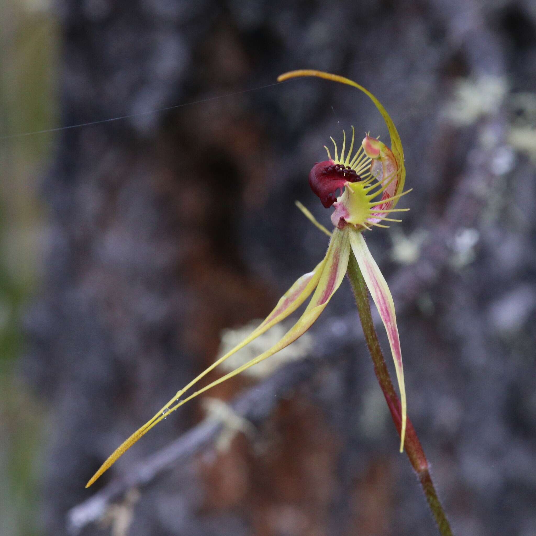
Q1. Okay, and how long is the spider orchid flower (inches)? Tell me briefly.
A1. Around 2.5 inches, longest side.

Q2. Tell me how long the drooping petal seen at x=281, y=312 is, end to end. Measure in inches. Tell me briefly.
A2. Roughly 1.8 inches at its longest.

